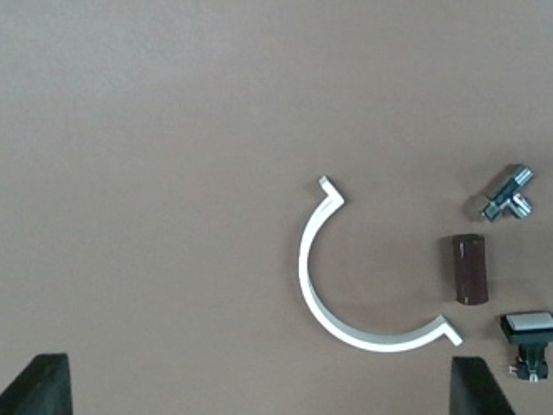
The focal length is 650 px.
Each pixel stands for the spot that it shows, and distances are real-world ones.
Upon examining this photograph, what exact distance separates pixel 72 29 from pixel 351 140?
282 mm

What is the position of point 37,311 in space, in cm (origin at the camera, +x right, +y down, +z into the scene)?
(-23.5, 10.1, 65.2)

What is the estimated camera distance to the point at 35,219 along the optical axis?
63.5 centimetres

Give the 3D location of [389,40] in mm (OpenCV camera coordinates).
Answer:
(104, -154, 580)

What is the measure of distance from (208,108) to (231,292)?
0.179 m

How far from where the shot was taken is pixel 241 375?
2.134ft

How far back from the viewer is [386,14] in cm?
57.6

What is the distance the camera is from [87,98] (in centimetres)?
60.9

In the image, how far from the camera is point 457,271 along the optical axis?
60.0cm

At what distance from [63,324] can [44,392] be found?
54.1cm

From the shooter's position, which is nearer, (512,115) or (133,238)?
(512,115)

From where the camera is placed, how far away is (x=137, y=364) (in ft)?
2.150

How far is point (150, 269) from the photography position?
0.636m

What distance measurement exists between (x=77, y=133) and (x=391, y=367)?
0.378 meters

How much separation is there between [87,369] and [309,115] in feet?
1.098

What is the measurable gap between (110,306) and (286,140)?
0.780ft

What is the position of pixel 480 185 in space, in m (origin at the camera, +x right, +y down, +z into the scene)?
(0.192, -0.021, 0.599)

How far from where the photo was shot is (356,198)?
0.610 metres

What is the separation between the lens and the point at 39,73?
608 mm

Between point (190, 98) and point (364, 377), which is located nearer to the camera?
point (190, 98)
